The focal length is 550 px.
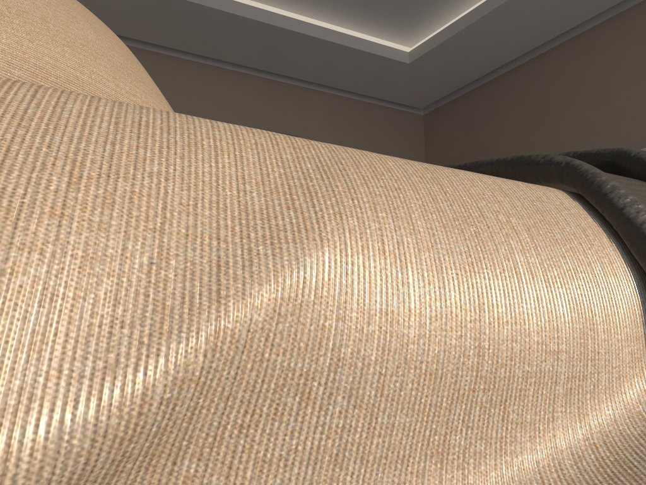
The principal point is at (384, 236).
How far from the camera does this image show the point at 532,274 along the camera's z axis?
0.33 m

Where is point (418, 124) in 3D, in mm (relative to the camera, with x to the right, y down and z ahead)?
(290, -940, 4651)

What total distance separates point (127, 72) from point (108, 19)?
3179mm

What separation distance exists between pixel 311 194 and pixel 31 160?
0.12 metres

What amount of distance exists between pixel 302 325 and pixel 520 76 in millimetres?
4003

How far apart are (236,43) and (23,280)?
3.75 meters

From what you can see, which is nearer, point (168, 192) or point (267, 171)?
point (168, 192)

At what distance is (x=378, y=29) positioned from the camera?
12.5 ft

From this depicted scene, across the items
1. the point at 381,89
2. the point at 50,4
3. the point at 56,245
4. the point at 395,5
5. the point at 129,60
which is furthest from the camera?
the point at 381,89

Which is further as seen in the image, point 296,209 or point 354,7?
point 354,7

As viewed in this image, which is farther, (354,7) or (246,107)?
(246,107)

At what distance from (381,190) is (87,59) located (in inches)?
18.9

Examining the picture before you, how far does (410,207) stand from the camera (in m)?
0.31

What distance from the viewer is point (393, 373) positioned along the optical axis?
0.26 metres

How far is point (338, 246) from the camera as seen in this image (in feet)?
0.85

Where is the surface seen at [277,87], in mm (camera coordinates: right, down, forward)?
(-779, -1098, 4081)

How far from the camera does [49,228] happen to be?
0.66ft

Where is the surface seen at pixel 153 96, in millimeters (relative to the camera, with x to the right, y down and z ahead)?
(-298, -182, 719)

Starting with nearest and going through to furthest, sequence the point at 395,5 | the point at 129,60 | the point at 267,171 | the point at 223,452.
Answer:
the point at 223,452, the point at 267,171, the point at 129,60, the point at 395,5

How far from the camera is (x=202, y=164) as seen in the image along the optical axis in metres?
0.26

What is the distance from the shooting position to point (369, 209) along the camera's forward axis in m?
0.29

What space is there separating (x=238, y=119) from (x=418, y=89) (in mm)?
1372

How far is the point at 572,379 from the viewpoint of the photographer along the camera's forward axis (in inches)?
12.7
